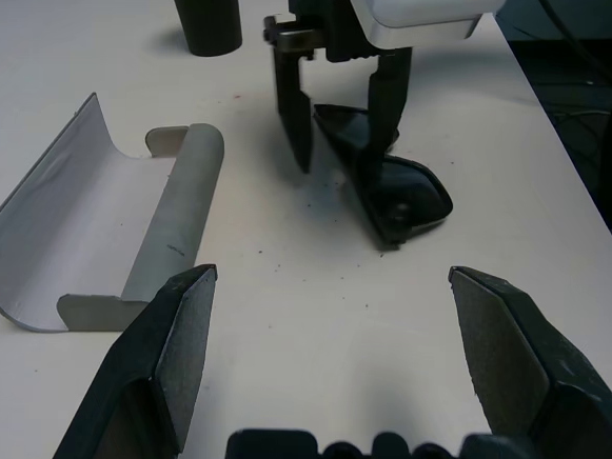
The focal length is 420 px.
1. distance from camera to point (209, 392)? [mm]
That's 169 mm.
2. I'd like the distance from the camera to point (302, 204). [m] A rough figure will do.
Maybe 0.25 m.
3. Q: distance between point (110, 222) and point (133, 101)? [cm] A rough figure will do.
About 17 cm apart.
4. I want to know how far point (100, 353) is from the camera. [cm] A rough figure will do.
About 19 cm.
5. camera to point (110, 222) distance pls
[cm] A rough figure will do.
It's about 24 cm away.
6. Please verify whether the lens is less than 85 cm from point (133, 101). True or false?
True.
